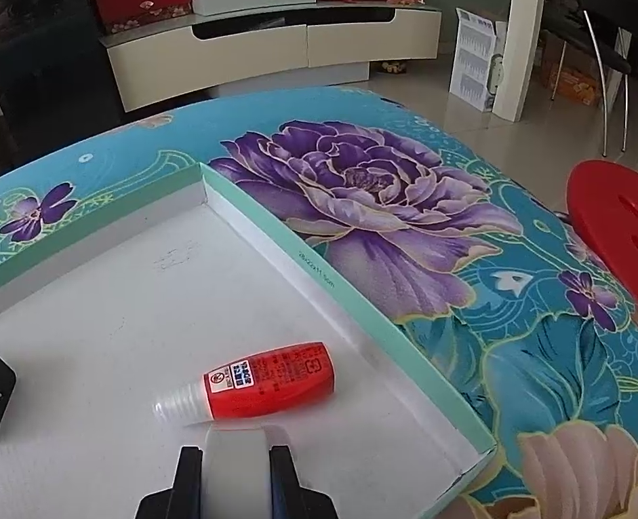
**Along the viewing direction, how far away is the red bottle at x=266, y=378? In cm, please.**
about 15.7 centimetres

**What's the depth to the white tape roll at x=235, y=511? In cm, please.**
about 9.0 centimetres

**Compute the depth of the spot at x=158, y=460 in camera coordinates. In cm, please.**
about 14.8 centimetres

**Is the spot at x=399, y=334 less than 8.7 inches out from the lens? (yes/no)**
yes

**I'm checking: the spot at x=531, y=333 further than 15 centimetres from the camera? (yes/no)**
yes

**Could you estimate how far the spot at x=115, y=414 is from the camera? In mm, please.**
about 162 millimetres

